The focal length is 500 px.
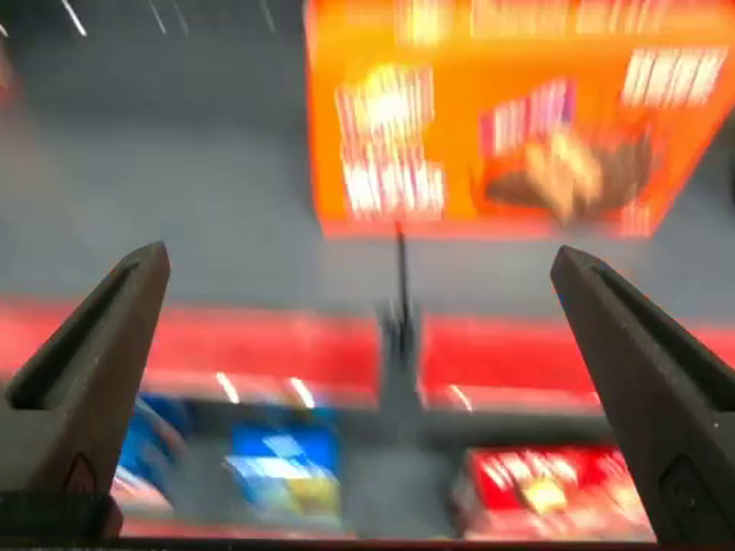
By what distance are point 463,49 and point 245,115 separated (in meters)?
0.188

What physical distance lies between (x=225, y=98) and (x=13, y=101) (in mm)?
162

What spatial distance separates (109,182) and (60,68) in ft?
0.517

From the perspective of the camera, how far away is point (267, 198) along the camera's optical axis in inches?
11.49

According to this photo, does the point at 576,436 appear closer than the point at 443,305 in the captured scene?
No

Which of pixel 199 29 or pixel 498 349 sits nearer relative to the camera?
pixel 498 349

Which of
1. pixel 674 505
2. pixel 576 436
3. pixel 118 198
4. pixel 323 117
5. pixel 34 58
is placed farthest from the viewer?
pixel 576 436

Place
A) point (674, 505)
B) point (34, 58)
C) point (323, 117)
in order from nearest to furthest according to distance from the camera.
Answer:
point (674, 505) → point (323, 117) → point (34, 58)

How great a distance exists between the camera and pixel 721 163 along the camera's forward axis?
31.4cm

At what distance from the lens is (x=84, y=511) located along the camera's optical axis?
58 millimetres

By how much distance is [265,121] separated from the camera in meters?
0.342

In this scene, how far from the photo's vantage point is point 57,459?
2.63 inches

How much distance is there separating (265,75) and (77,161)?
0.150 m

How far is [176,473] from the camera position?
0.584 meters

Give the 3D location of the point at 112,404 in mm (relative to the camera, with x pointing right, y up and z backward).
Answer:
(-46, -23, -87)

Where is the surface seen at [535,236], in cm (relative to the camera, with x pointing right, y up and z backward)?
(8.9, 2.1, -27.4)

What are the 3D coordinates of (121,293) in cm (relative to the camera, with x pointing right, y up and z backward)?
(-5.0, -0.4, -9.7)

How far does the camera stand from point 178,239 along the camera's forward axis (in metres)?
0.269

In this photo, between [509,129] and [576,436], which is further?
[576,436]

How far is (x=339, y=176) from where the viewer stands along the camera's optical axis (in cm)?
25.1

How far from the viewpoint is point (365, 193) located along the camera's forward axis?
26.0 cm

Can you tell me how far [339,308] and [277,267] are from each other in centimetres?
4.2

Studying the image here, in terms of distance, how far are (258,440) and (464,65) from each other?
406 mm
